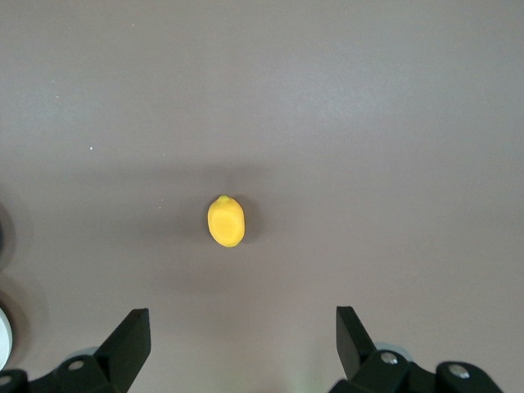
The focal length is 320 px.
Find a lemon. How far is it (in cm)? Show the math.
Position in the image: (226, 224)
Opposite edges: (226, 196), (226, 246)
Apparent span = 246 - 196 = 50 px
Physical span ≈ 8.7 cm
Distance from the camera = focal length × physical span / apparent span = 320 × 8.7 / 50 = 55.7 cm
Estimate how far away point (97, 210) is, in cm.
59.0
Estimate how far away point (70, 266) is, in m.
0.62
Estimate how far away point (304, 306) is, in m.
0.61
